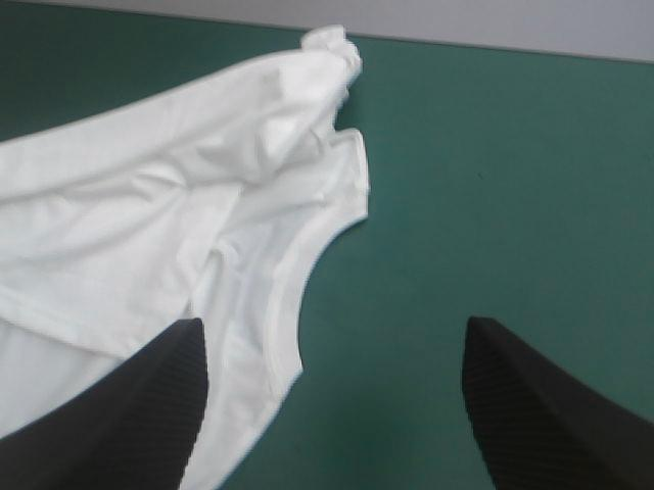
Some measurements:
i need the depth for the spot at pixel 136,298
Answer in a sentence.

The distance between the camera and the spot at pixel 136,298 comes out to 0.415 meters.

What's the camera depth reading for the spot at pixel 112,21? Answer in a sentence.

The distance between the camera and the spot at pixel 112,21 comes out to 0.524 meters.

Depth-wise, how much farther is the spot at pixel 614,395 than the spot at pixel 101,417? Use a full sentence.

The front-to-back separation from the spot at pixel 101,417 back to the spot at pixel 614,395 is 0.292 meters.

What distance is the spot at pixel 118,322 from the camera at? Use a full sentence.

Relative to the camera, the spot at pixel 118,322 sits at a depth of 0.410 meters.

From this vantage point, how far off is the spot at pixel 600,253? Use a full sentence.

The camera sees the spot at pixel 600,253 at a depth of 0.406 meters.

